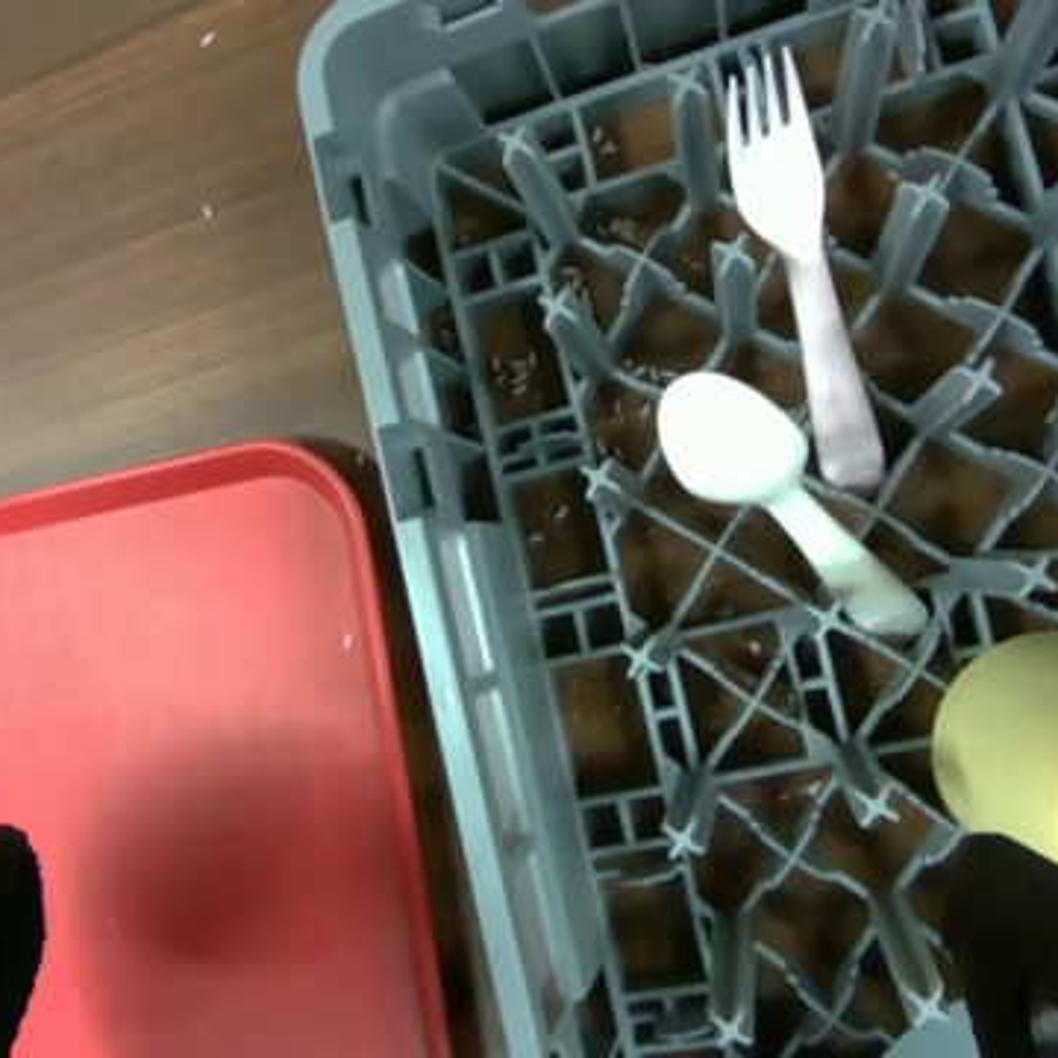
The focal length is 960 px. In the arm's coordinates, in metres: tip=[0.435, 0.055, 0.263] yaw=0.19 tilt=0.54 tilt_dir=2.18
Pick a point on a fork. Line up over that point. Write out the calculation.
Fork: pixel (768, 119)
Spot straight below the gripper: (668, 668)
Gap right in the image ≈ 0.034 m
Gap up in the image ≈ 0.160 m
Image right, in the arm's axes = (cos(yaw), sin(yaw)) = (cos(0.19), sin(0.19)) = (0.982, 0.189)
Image up, in the arm's axes = (-sin(yaw), cos(yaw)) = (-0.189, 0.982)
Move = gap right · image right + gap up · image up = 0.034 · (0.982, 0.189) + 0.160 · (-0.189, 0.982) = (0.003, 0.164) m
Target = tip + move = (0.435, 0.055) + (0.003, 0.164) = (0.438, 0.219) m
Distance to move = √(0.003² + 0.164²) = 0.164 m
Lined up to begin with (within 0.02 m)? 0.164 ≥ 0.02, so no
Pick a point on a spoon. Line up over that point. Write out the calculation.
Spoon: pixel (733, 442)
Spot straight below the gripper: (668, 668)
Gap right in the image ≈ 0.024 m
Gap up in the image ≈ 0.066 m
Image right, in the arm's axes = (cos(yaw), sin(yaw)) = (cos(0.19), sin(0.19)) = (0.982, 0.189)
Image up, in the arm's axes = (-sin(yaw), cos(yaw)) = (-0.189, 0.982)
Move = gap right · image right + gap up · image up = 0.024 · (0.982, 0.189) + 0.066 · (-0.189, 0.982) = (0.011, 0.069) m
Target = tip + move = (0.435, 0.055) + (0.011, 0.069) = (0.446, 0.124) m
Distance to move = √(0.011² + 0.069²) = 0.070 m
Lined up to begin with (within 0.02 m)? 0.070 ≥ 0.02, so no
